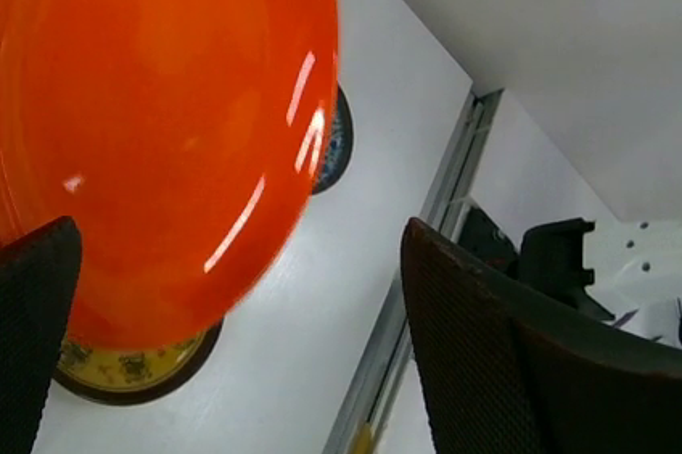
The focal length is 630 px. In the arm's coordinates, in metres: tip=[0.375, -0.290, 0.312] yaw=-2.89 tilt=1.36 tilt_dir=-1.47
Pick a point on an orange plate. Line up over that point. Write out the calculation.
Orange plate: at (143, 70)
Spot straight below the gripper: (157, 266)
Offset right in the image ≈ -0.017 m
Offset up in the image ≈ 0.049 m
Image right, in the arm's axes = (cos(yaw), sin(yaw)) = (cos(-2.89), sin(-2.89)) = (-0.969, -0.249)
Image up, in the arm's axes = (-sin(yaw), cos(yaw)) = (0.249, -0.969)
Move = offset right × image right + offset up × image up = -0.017 × (-0.969, -0.249) + 0.049 × (0.249, -0.969) = (0.029, -0.043) m
Goal = tip + move = (0.375, -0.290) + (0.029, -0.043) = (0.404, -0.333) m
Length of the move = √(0.029² + (-0.043)²) = 0.052 m
Lined up before moving (within 0.02 m)? 0.052 ≥ 0.02, so no
